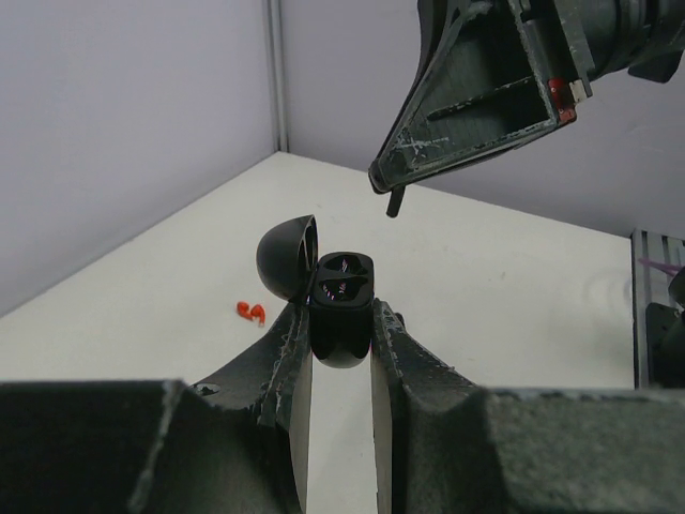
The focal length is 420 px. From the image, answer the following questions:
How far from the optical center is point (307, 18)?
2.595 feet

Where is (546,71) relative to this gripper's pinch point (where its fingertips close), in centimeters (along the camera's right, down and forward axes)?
(9.3, -10.5, 4.0)

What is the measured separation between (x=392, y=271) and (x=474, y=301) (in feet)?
0.396

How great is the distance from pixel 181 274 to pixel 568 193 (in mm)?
657

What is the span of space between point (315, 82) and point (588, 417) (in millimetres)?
908

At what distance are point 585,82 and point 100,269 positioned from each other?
0.620 m

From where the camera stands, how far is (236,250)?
0.637 m

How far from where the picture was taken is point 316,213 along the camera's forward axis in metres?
0.728

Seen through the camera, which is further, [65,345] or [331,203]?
[331,203]

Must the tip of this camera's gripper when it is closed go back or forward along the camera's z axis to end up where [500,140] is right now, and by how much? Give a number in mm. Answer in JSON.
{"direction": "forward", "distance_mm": 44}

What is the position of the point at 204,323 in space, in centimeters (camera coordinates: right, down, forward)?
(-17.0, 7.7, 51.7)

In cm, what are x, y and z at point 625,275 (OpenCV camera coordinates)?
(41.4, 2.1, 60.8)

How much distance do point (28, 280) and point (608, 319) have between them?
766mm

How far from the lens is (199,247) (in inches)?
25.21

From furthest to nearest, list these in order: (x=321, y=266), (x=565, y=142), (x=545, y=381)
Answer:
(x=565, y=142) > (x=545, y=381) > (x=321, y=266)

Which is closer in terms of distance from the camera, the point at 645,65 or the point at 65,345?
the point at 645,65

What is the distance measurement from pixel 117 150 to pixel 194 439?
681mm

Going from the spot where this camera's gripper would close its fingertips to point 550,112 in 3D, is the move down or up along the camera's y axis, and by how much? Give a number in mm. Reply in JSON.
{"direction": "up", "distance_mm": 85}

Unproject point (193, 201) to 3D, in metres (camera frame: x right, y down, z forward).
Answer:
(-0.278, -0.110, 0.776)

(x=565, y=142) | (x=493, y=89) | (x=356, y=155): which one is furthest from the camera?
(x=356, y=155)

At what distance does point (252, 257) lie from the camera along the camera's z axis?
0.623 metres

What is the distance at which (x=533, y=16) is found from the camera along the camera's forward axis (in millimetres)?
189

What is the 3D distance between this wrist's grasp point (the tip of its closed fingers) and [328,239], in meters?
0.520

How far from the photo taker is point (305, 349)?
10.2cm

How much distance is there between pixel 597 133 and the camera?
0.665m

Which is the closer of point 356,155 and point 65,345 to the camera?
point 65,345

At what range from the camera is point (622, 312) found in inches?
21.52
